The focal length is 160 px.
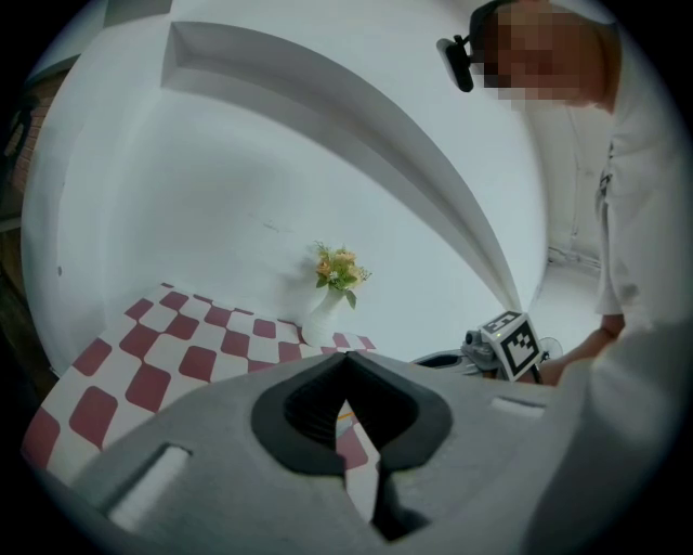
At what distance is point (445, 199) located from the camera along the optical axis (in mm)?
653

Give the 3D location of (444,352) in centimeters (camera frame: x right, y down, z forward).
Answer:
(16.4, 13.0, 23.6)

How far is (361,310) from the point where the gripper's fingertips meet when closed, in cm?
56.6

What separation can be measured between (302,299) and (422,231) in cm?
57.0

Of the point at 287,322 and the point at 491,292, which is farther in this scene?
the point at 491,292

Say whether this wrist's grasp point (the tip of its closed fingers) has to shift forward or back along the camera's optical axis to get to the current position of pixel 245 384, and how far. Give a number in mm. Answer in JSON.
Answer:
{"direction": "back", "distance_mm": 52}

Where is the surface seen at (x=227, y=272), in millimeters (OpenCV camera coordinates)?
(-359, -10, 431)

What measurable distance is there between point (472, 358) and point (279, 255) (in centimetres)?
51.7

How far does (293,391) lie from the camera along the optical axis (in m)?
0.056

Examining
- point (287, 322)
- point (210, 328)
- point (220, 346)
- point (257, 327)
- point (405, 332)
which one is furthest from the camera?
point (405, 332)

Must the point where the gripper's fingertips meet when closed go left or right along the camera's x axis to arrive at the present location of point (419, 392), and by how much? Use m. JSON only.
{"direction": "right", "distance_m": 0.021}

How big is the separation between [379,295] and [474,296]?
0.949 m

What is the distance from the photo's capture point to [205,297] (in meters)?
0.421

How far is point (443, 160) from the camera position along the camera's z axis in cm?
42.8

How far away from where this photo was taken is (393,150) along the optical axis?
0.497 m

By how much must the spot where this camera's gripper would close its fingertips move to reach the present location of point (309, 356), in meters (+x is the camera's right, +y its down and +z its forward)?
(-0.117, 0.181, 0.332)

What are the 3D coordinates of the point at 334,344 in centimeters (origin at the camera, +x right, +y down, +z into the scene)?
(-4.5, 24.4, 55.7)

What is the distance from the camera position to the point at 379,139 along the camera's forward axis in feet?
1.532

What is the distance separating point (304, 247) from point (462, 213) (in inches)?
29.37

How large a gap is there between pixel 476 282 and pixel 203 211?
1.538m

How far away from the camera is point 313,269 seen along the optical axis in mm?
533

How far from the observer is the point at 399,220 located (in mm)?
601

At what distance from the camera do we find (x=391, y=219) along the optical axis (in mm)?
586

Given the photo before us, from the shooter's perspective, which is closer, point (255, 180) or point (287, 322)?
point (255, 180)

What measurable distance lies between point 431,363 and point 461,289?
3.140ft

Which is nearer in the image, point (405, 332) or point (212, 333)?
point (212, 333)

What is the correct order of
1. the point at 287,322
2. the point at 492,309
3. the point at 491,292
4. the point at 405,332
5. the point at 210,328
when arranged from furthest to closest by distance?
the point at 492,309 > the point at 491,292 > the point at 405,332 > the point at 287,322 > the point at 210,328
